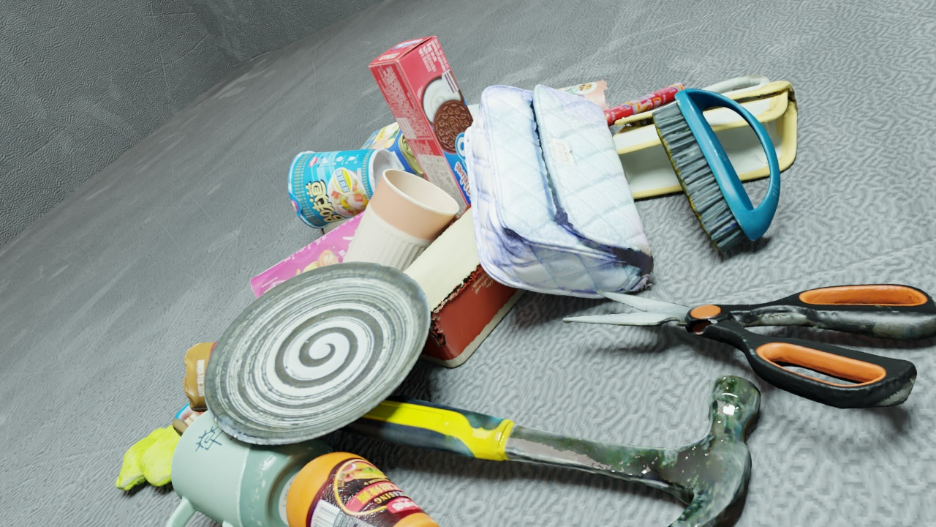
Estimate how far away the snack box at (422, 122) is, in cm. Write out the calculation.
Endpoints: (390, 48), (469, 204)
Real size ≈ 18.3 cm
Size in the image = √((469 − 390)² + (204 − 48)²) = 175 px
Focal length ≈ 670 px
Distance = focal length × real size ÷ size in the image = 670 × 18.3 ÷ 175 = 70.1 cm
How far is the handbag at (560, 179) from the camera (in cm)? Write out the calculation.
Endpoints: (556, 89), (556, 294)
Real size ≈ 17.2 cm
Size in the image = 294 − 89 = 205 px
Distance = focal length × real size ÷ size in the image = 670 × 17.2 ÷ 205 = 56.2 cm
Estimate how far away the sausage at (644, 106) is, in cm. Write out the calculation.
Endpoints: (606, 118), (684, 88)
Real size ≈ 9.1 cm
Size in the image = √((684 − 606)² + (118 − 88)²) = 84 px
Distance = focal length × real size ÷ size in the image = 670 × 9.1 ÷ 84 = 72.6 cm
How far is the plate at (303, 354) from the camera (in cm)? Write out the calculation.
Endpoints: (213, 415), (420, 286)
Real size ≈ 18.6 cm
Size in the image = √((420 − 213)² + (415 − 286)²) = 244 px
Distance = focal length × real size ÷ size in the image = 670 × 18.6 ÷ 244 = 51.1 cm
